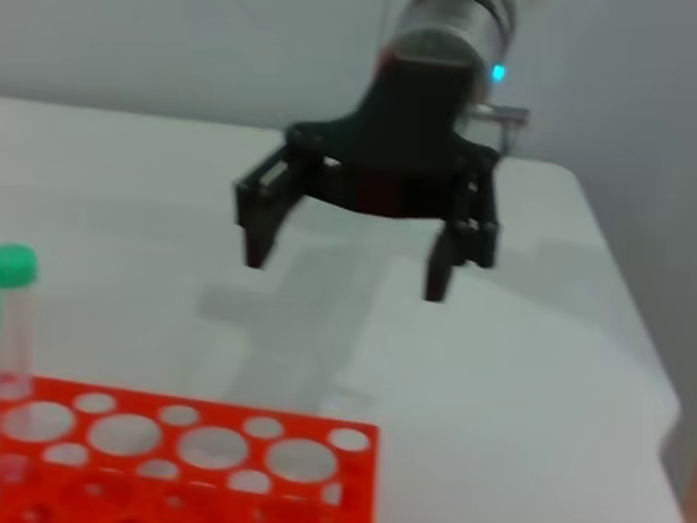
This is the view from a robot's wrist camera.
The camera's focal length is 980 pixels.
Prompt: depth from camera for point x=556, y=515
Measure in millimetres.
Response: Roughly 467 millimeters.

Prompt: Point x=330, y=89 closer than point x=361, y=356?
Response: No.

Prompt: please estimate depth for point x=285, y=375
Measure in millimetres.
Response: Roughly 527 millimeters.

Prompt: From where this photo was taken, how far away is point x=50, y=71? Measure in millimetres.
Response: Roughly 869 millimeters.

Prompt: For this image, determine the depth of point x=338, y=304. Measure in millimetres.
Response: Roughly 603 millimeters.

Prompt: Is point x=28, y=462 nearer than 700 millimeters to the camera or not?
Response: Yes.

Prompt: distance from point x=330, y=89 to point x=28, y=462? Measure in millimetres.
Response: Roughly 554 millimeters.

